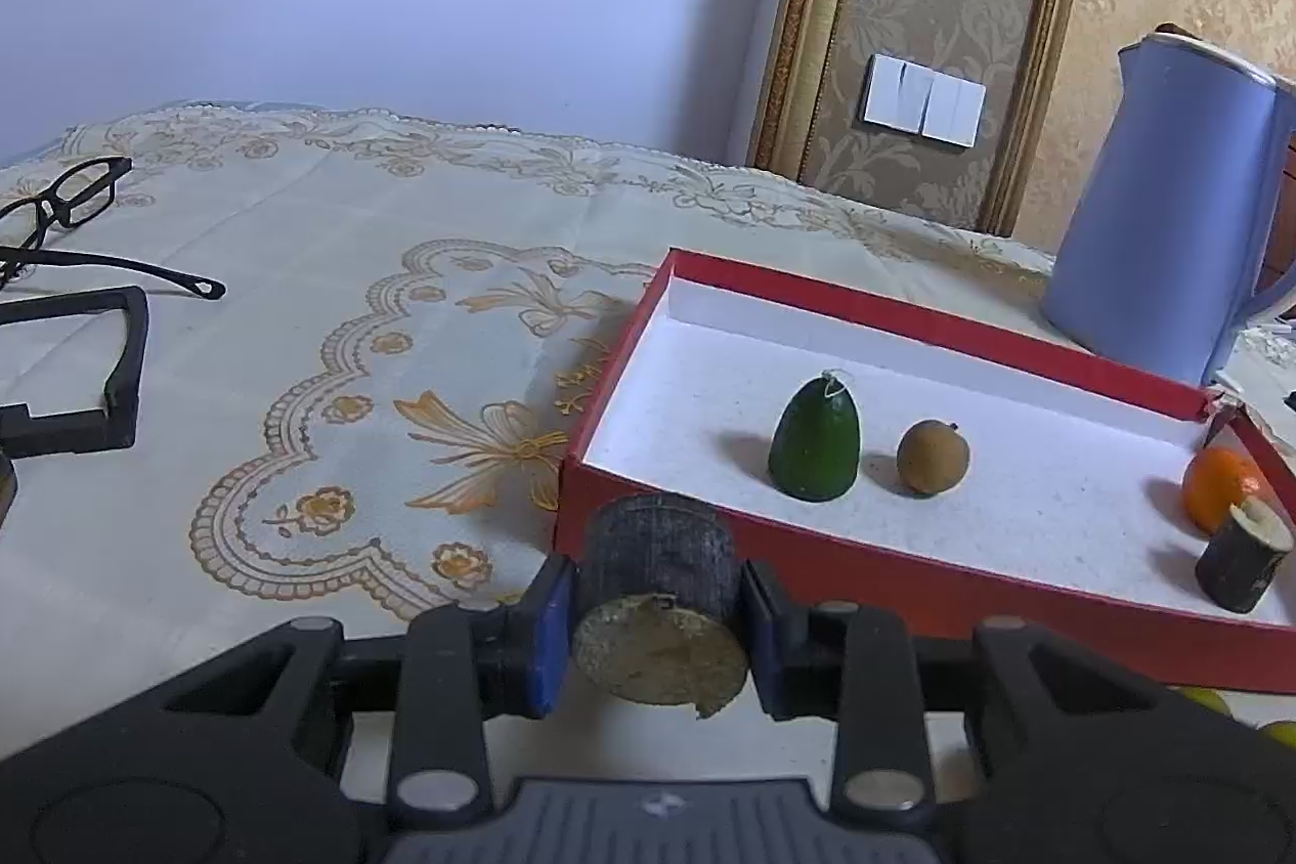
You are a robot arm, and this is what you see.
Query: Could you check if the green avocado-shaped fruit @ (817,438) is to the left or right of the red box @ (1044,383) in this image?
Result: left
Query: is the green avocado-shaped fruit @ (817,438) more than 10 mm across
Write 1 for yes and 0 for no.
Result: 1
